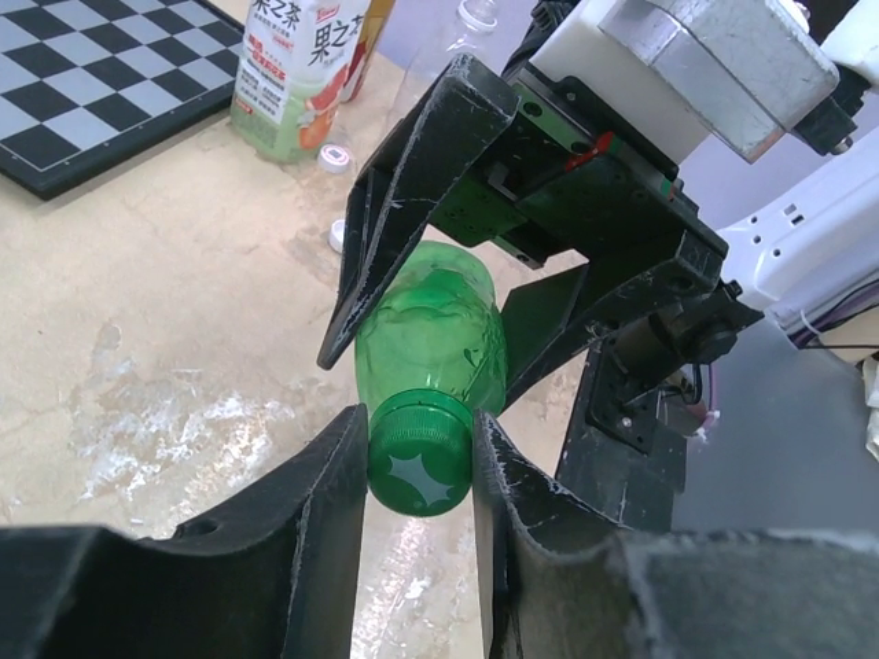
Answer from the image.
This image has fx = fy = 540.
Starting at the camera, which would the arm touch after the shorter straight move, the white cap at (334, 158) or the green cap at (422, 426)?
the green cap
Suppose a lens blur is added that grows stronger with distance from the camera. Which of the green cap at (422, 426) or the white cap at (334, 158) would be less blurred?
the green cap
